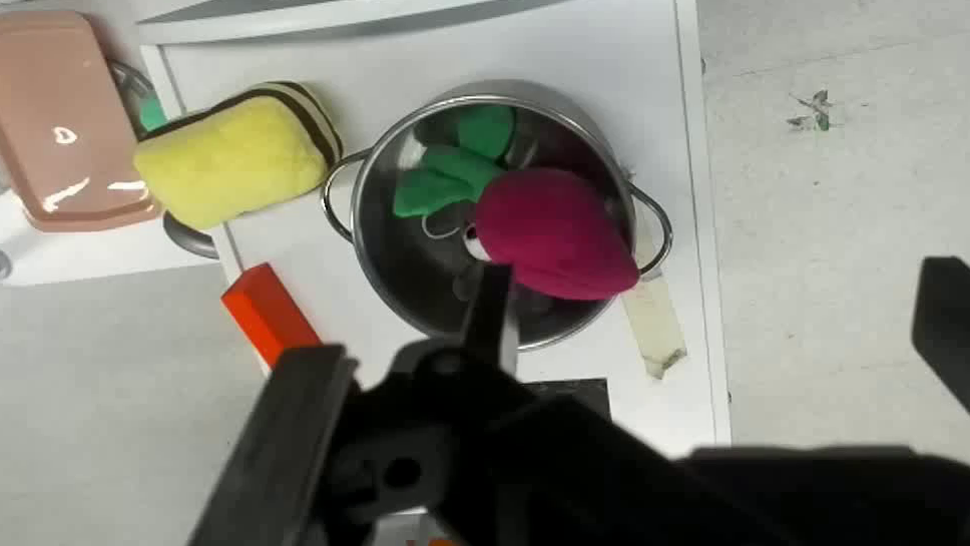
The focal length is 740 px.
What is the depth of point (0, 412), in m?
1.491
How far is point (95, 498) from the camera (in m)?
1.573
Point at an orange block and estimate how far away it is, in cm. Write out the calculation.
Pixel: (261, 305)
Edges: (244, 333), (293, 299)
Apparent size = √((293 - 244)² + (333 - 299)²) = 60 px
Real size ≈ 3.0 cm
Depth = focal length · real size / apparent size = 740 · 3.0 / 60 = 37.0 cm
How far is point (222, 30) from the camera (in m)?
0.295
